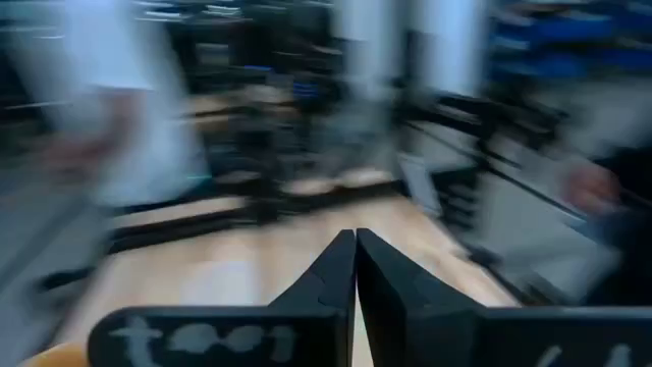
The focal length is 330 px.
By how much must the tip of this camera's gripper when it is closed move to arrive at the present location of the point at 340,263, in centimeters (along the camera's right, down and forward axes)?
(-0.7, -0.1, -3.1)

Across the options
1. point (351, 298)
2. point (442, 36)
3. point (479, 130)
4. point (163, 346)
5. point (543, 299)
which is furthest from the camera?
point (479, 130)

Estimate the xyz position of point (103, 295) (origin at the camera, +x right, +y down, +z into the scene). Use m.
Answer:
(-0.421, 0.204, 0.612)

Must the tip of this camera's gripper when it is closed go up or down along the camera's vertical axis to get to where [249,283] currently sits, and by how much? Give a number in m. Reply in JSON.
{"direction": "down", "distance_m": 0.158}

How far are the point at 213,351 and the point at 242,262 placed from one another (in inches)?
25.78

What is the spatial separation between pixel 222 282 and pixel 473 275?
0.447 meters

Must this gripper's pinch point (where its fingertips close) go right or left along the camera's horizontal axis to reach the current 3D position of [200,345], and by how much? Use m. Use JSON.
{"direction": "left", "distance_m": 0.024}

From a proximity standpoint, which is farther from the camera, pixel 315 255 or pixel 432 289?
pixel 315 255

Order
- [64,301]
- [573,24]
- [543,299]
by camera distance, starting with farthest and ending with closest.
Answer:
[573,24]
[64,301]
[543,299]

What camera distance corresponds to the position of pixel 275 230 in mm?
751

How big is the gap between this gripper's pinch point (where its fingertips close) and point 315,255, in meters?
0.558

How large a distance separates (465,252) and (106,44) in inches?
32.43

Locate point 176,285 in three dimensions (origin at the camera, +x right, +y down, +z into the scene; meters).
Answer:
(-0.283, 0.186, 0.614)

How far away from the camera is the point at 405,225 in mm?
714

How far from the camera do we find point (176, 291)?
60.2 cm

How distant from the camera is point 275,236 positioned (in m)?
0.733

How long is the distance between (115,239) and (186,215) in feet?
0.532

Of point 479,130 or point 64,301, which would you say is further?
point 479,130

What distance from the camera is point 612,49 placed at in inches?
108.69

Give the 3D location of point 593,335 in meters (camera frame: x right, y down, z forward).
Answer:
(0.029, 0.016, 0.036)

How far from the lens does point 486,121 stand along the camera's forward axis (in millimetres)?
838

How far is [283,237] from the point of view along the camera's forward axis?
726 millimetres

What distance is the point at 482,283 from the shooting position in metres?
0.540

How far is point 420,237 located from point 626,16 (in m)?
3.332

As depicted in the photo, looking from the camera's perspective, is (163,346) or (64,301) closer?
(163,346)

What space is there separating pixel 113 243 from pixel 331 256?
82.8 centimetres

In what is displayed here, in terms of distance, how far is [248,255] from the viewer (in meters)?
0.677
